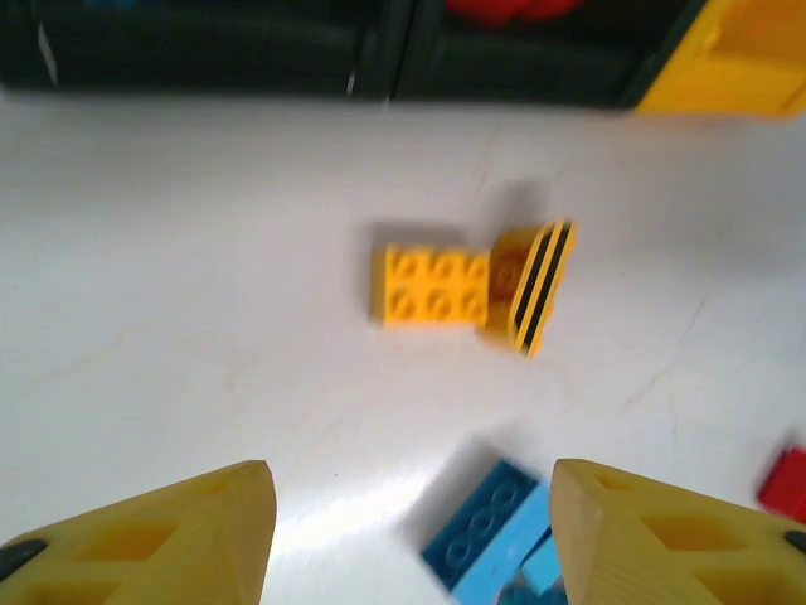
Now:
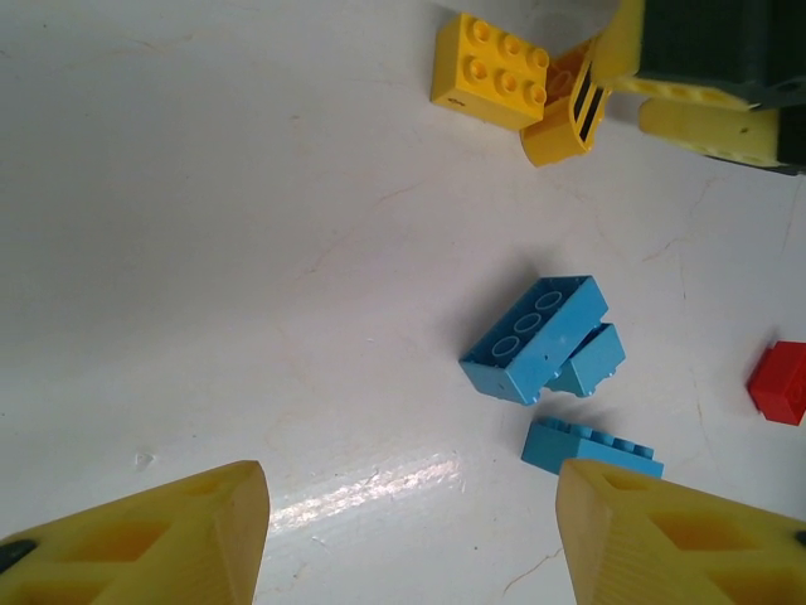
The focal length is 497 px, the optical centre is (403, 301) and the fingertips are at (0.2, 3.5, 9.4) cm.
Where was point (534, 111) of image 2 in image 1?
[476, 321]
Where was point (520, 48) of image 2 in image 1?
[455, 263]
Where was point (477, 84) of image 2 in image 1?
[407, 318]
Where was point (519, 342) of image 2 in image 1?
[470, 551]
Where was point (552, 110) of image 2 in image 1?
[497, 312]
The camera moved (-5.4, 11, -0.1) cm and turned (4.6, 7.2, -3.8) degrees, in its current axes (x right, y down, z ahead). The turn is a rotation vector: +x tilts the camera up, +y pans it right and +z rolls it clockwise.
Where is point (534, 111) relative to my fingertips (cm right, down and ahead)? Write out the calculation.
In image 1: (476, 321)
Lens distortion: small
Corrected for the turn = (476, 321) rotated by (-4.6, -7.2, 3.8) degrees = (411, 364)
Shift in y = 364 - 111 = 253 px
Pixels from centre = 364 - 301 = 63 px
Depth = (focal length · move down - pixels from centre · move ahead) / shift = (497 · 11 - 63 · (-0.1)) / 253 = (5467 - (-6.3)) / 253 = 5473.3 / 253 = 21.6 cm
Right of the camera = (x - centre x) · depth / focal length = (534 - 403) · 21.6 / 497 = 5.7 cm
Down from the camera = (y - centre y) · depth / focal length = (111 - 301) · 21.6 / 497 = -8.3 cm
Offset = (right, down, depth) - fingertips = (5.7, -8.3, 21.6) - (0.2, 3.5, 9.4) = (5.5, -11.8, 12.2) cm
Between the fingers? no
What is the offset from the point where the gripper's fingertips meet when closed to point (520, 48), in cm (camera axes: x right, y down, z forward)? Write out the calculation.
In image 1: (455, 263)
Lens distortion: small
Corrected for the turn = (455, 263) rotated by (-4.6, -7.2, 3.8) degrees = (393, 305)
Shift in y = 305 - 48 = 257 px
Pixels from centre = 305 - 301 = 4 px
Depth = (focal length · move down - pixels from centre · move ahead) / shift = (497 · 11 - 4 · (-0.1)) / 257 = (5467 - (-0.4)) / 257 = 5467.4 / 257 = 21.3 cm
Right of the camera ≈ 5.1 cm
Down from the camera ≈ -11.0 cm
Offset = (right, down, depth) - fingertips = (5.1, -11.0, 21.3) - (0.2, 3.5, 9.4) = (4.9, -14.5, 11.9) cm
Between the fingers? no
